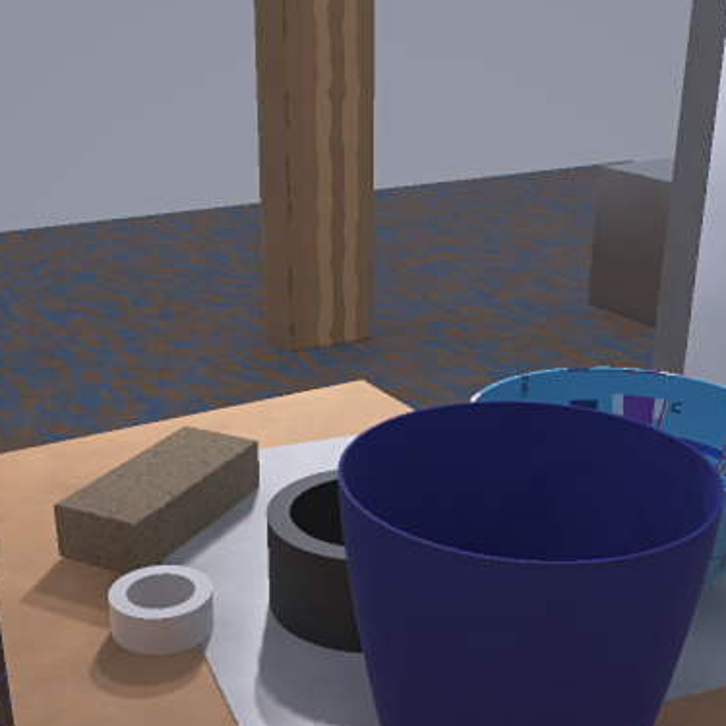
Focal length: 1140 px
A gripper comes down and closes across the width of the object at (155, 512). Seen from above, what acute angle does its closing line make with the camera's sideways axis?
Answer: 26 degrees
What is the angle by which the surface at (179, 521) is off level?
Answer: 90 degrees
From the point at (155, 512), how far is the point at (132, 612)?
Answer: 79 millimetres
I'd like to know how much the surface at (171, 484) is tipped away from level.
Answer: 1 degree
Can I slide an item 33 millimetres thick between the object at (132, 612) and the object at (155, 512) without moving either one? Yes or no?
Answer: no
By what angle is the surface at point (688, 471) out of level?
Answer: 86 degrees
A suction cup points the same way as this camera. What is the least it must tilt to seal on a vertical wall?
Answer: 19 degrees
